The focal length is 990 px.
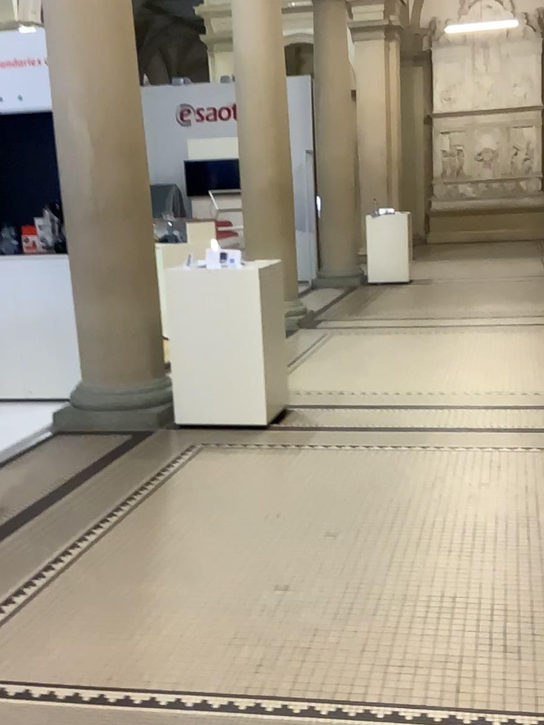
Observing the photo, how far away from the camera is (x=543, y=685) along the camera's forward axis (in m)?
2.82

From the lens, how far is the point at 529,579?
3.58 meters

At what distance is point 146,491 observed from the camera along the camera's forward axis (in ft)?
16.0

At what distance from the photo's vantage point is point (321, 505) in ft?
14.8

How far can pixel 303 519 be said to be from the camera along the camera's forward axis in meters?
4.36

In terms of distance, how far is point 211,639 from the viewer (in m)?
3.27

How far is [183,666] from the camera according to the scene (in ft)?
10.2

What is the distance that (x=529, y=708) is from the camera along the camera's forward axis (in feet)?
8.87

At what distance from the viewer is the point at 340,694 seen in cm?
286
